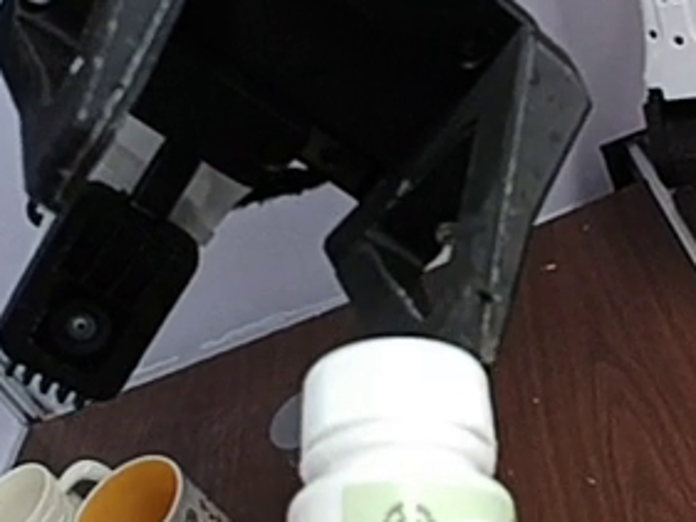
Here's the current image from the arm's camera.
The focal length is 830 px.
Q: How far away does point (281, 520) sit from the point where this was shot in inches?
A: 23.5 inches.
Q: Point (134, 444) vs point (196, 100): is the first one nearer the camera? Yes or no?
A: No.
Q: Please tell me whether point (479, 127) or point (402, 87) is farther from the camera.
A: Point (402, 87).
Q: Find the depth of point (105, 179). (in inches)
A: 7.6 inches.
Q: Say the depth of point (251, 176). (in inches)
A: 7.4 inches.
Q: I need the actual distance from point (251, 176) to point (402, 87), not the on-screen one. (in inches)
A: 1.6 inches.
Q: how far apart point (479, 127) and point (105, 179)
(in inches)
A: 3.6 inches.
